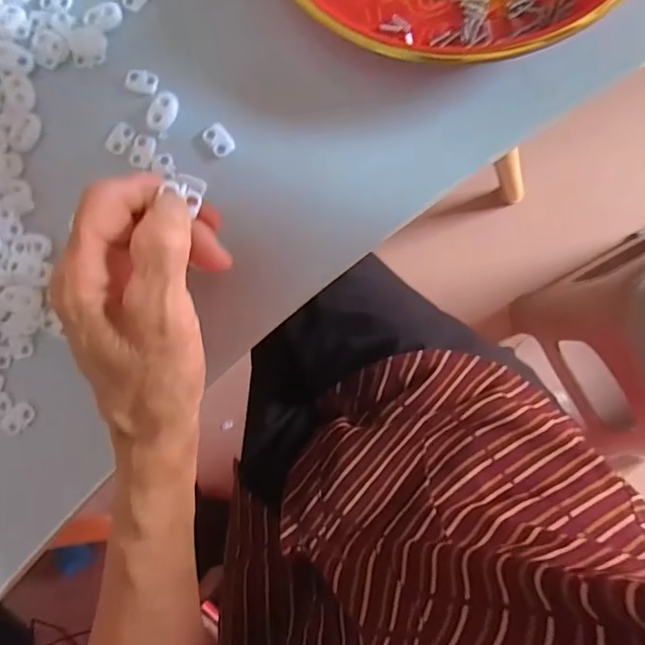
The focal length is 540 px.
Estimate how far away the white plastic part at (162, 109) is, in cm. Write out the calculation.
Edges: (162, 91), (162, 132)
Actual size ≈ 2.2 cm
Size in pixels = 132 − 91 = 41 px
Distance = focal length × actual size ÷ size in pixels = 540 × 2.2 ÷ 41 = 29.0 cm
